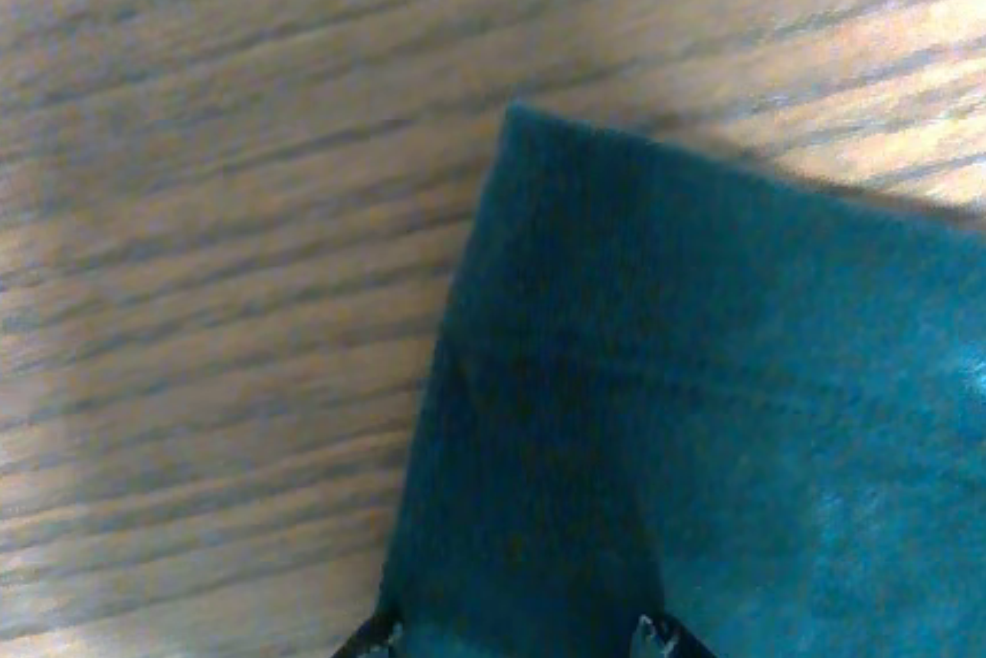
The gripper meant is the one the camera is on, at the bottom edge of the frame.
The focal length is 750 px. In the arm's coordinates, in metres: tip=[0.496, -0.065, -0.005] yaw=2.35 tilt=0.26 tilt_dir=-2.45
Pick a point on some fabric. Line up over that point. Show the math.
Fabric: pixel (817, 424)
Spot straight below the gripper: (515, 646)
Offset right in the image ≈ 0.037 m
Offset up in the image ≈ 0.030 m
Image right, in the arm's axes = (cos(yaw), sin(yaw)) = (cos(2.35), sin(2.35)) = (-0.703, 0.711)
Image up, in the arm's axes = (-sin(yaw), cos(yaw)) = (-0.711, -0.703)
Move = offset right × image right + offset up × image up = 0.037 × (-0.703, 0.711) + 0.030 × (-0.711, -0.703) = (-0.047, 0.005) m
New position = tip + move = (0.496, -0.065) + (-0.047, 0.005) = (0.449, -0.060) m
Distance to move = √((-0.047)² + 0.005²) = 0.047 m
Lined up before the move (within 0.02 m)? 0.047 ≥ 0.02, so no
